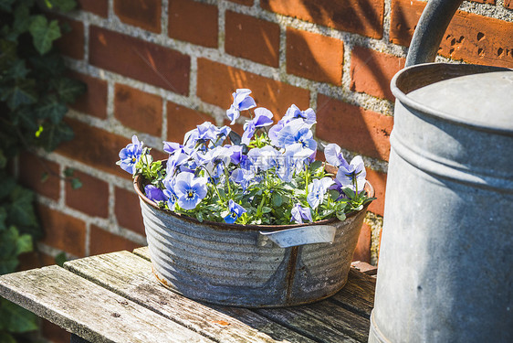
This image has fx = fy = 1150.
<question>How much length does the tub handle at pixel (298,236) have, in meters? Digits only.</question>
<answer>0.10</answer>
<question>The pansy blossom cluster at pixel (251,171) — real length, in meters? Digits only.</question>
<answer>0.35</answer>
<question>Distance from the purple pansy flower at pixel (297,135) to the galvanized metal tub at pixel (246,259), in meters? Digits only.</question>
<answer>0.19</answer>
